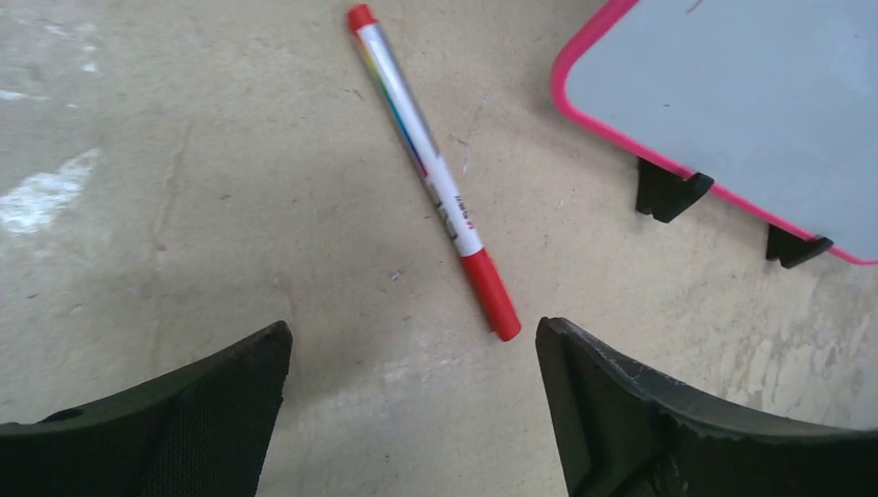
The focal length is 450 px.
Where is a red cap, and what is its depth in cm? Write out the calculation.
Position in the image: (479, 268)
Edges: (473, 254), (512, 338)
Apparent size = √((512 − 473)² + (338 − 254)²) = 93 px
True size ≈ 4.1 cm
Distance from the camera = focal length × true size / apparent size = 450 × 4.1 / 93 = 19.8 cm
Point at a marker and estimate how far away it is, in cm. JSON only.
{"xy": [379, 57], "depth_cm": 16.2}
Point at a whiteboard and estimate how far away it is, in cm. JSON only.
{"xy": [727, 87], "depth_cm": 17.9}
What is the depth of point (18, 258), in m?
0.12
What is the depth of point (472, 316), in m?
0.19
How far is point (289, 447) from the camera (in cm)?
15.7
